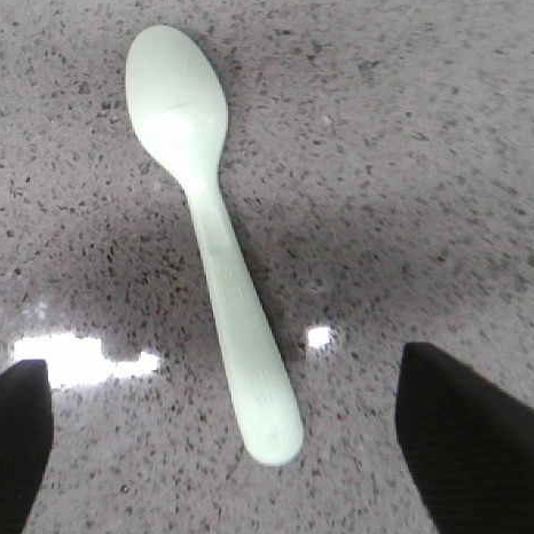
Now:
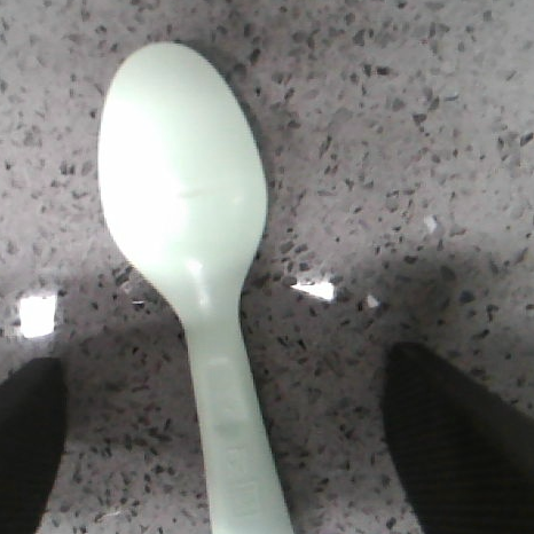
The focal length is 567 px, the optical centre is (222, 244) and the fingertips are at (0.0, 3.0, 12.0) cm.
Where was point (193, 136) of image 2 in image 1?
[180, 75]
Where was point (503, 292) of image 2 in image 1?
[375, 157]
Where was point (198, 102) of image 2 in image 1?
[181, 55]
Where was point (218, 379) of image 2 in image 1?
[209, 221]
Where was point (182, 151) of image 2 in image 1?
[174, 83]
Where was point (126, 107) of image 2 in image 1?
[139, 60]
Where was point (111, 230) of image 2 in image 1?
[137, 135]
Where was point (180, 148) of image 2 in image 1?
[173, 82]
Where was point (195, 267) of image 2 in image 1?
[188, 153]
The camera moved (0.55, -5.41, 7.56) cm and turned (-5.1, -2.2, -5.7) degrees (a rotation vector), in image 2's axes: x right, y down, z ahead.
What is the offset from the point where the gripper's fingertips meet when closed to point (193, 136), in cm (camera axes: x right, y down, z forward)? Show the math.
In image 1: (180, 75)
Lens distortion: small
Without the rotation = (180, 75) rotated by (5.1, 2.2, 5.7) degrees = (221, 16)
Shift in y = 16 − 136 = -120 px
Pixels from centre = 16 − 244 = -228 px
Depth = (focal length × move down − pixels from centre × move ahead) ÷ shift = (567 × (-5.41) − (-228) × 7.56) ÷ (-120) = (-3067.47 − (-1723.68)) ÷ (-120) = -1343.79 ÷ (-120) = 11.2 cm
Right of the camera = (x − centre x) × depth ÷ focal length = (193 − 222) × 11.2 ÷ 567 = -0.6 cm
Down from the camera = (y − centre y) × depth ÷ focal length = (136 − 244) × 11.2 ÷ 567 = -2.1 cm
From the fingertips = (right, down, depth) − fingertips = (-0.6, -2.1, 11.2) − (0.0, 3.0, 12.0) = (-0.6, -5.1, -0.8) cm
Would the fingertips close on that exact spot? no
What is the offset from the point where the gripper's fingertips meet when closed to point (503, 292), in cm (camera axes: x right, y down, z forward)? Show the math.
In image 1: (375, 157)
Lens distortion: small
Without the rotation = (375, 157) rotated by (5.1, 2.2, 5.7) degrees = (412, 121)
Shift in y = 121 − 292 = -171 px
Pixels from centre = 121 − 244 = -123 px
Depth = (focal length × move down − pixels from centre × move ahead) ÷ shift = (567 × (-5.41) − (-123) × 7.56) ÷ (-171) = (-3067.47 − (-929.88)) ÷ (-171) = -2137.59 ÷ (-171) = 12.5 cm
Right of the camera = (x − centre x) × depth ÷ focal length = (503 − 222) × 12.5 ÷ 567 = 6.2 cm
Down from the camera = (y − centre y) × depth ÷ focal length = (292 − 244) × 12.5 ÷ 567 = 1.1 cm
From the fingertips = (right, down, depth) − fingertips = (6.2, 1.1, 12.5) − (0.0, 3.0, 12.0) = (6.2, -1.9, 0.5) cm
Would the fingertips close on that exact spot? no
